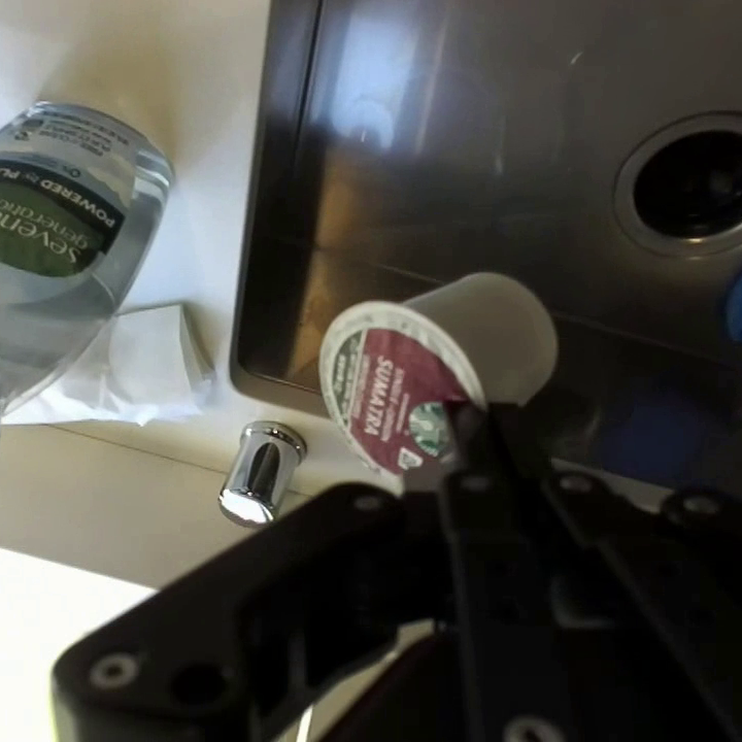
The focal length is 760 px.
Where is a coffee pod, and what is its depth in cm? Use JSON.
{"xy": [446, 355], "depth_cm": 16.9}
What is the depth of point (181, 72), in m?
0.333
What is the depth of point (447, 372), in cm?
16.9
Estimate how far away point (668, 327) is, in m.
0.596
